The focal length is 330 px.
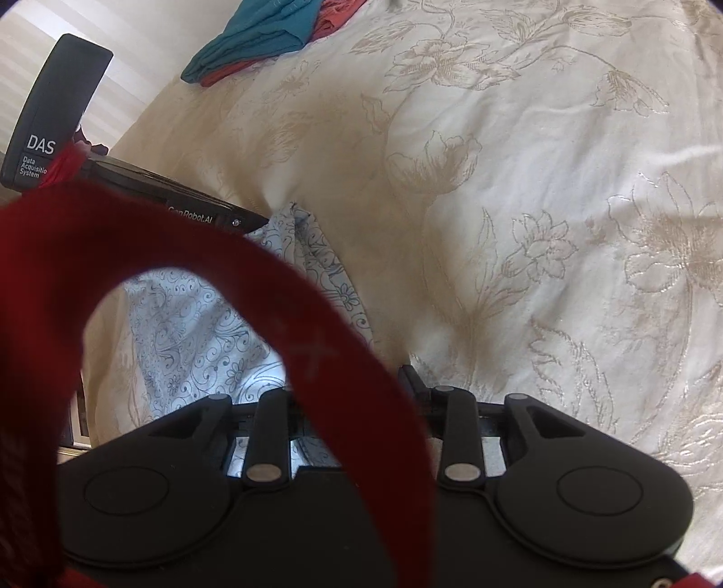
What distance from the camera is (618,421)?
0.297 feet

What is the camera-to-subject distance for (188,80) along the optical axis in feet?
1.478

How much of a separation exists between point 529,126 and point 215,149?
0.299 metres

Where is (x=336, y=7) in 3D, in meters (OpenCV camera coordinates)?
(-0.032, -0.355, 0.303)

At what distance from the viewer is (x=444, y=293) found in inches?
5.64

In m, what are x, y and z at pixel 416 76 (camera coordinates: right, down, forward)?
(0.036, -0.148, 0.193)

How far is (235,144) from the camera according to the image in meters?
0.284

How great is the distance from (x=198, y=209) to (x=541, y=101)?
0.624 ft

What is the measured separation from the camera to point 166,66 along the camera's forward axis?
2.947ft

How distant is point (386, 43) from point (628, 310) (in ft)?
0.863

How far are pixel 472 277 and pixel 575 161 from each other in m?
0.077

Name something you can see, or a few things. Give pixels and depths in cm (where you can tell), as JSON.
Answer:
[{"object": "pants", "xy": [198, 334], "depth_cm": 21.5}, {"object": "dark red fabric strap", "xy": [289, 289]}]

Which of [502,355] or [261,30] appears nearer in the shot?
[502,355]

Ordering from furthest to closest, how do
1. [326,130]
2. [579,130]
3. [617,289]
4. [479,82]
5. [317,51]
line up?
[317,51] → [326,130] → [479,82] → [579,130] → [617,289]

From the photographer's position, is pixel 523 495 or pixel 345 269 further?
pixel 345 269

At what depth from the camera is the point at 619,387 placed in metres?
0.094

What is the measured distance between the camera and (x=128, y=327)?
0.287m

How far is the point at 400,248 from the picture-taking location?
0.527ft
